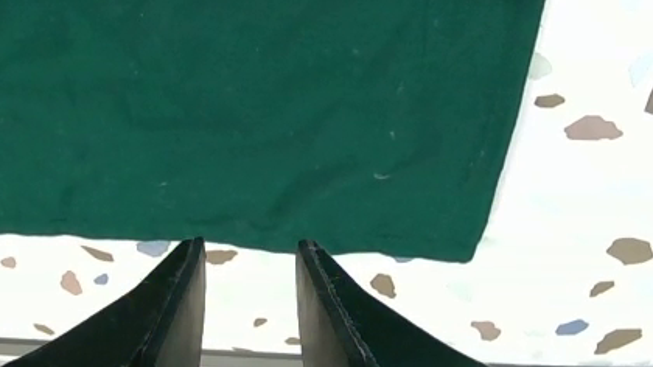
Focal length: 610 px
(1) How far forward along the approach axis does the cloth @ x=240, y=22 sit relative to the gripper's fingertips? Tell me briefly.
Solution: Looks like 3.8 in.
